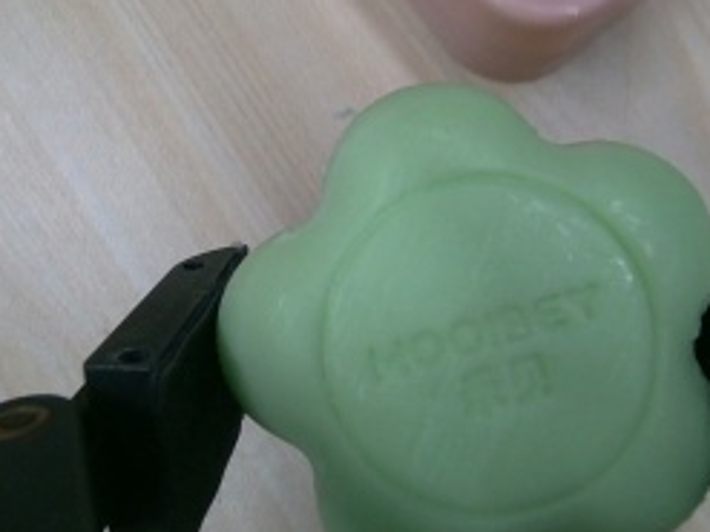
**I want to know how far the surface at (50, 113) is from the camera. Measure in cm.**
15.9 cm.

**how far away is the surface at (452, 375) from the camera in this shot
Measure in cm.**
6.9 cm.

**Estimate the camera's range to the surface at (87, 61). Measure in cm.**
15.9 cm.

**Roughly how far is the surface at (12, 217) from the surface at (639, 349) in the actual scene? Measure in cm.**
15.0 cm.

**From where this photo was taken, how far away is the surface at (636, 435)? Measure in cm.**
6.9 cm.

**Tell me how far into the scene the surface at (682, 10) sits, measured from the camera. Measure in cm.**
15.7 cm.

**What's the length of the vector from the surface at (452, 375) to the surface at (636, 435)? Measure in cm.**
2.2 cm.

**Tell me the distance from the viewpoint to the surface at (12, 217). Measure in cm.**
15.9 cm.

